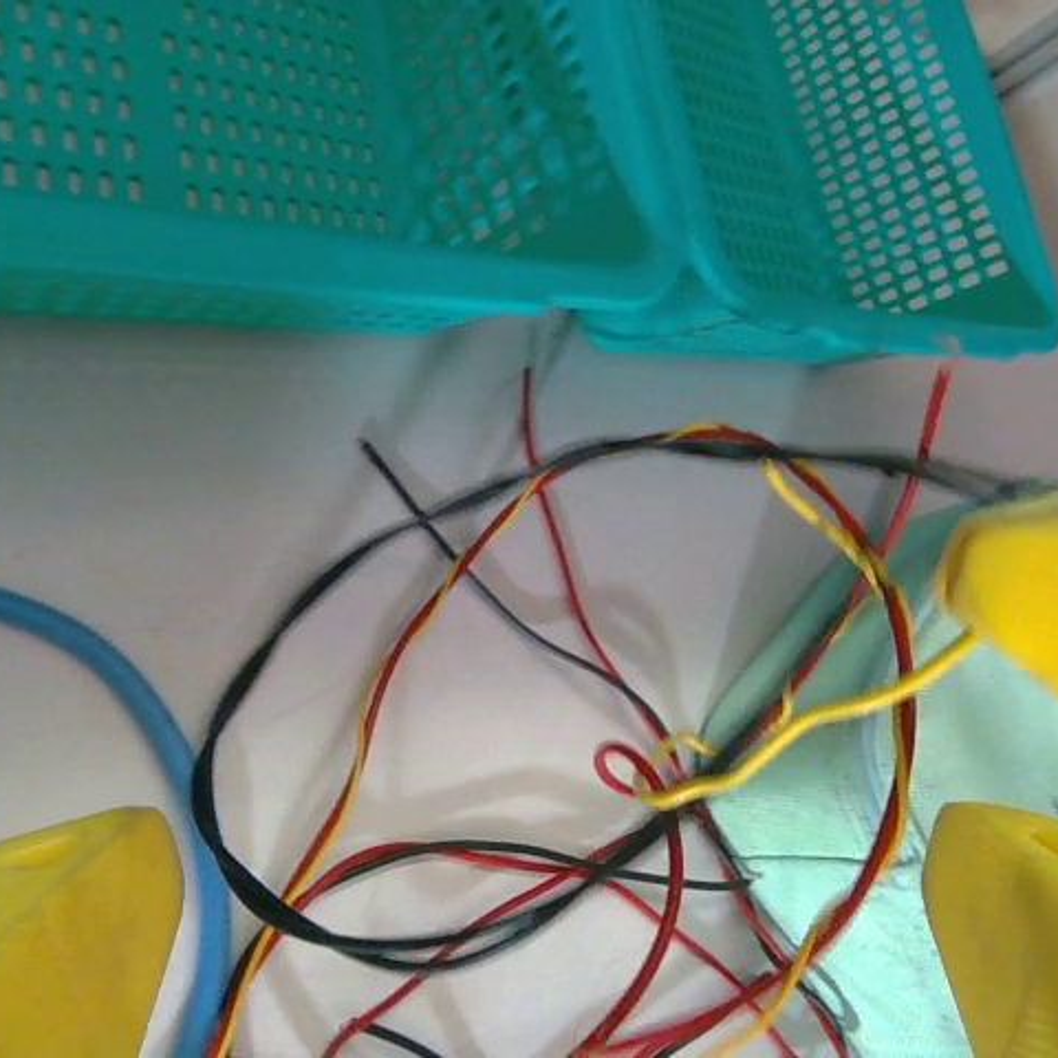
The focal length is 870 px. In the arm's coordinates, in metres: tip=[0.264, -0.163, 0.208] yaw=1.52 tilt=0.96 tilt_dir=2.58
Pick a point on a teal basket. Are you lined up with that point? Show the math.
Teal basket: pixel (298, 164)
Spot straight below the gripper: (165, 846)
Error right in the picture ≈ 0.013 m
Error up in the picture ≈ 0.238 m
Picture right, in the arm's axes = (cos(yaw), sin(yaw)) = (cos(1.52), sin(1.52)) = (0.051, 0.999)
Picture up, in the arm's axes = (-sin(yaw), cos(yaw)) = (-0.999, 0.051)
Move = error right × picture right + error up × picture up = 0.013 × (0.051, 0.999) + 0.238 × (-0.999, 0.051) = (-0.237, 0.025) m
New position = tip + move = (0.264, -0.163) + (-0.237, 0.025) = (0.027, -0.138) m
Distance to move = √((-0.237)² + 0.025²) = 0.238 m
Lined up (within 0.02 m)? 0.238 ≥ 0.02, so no
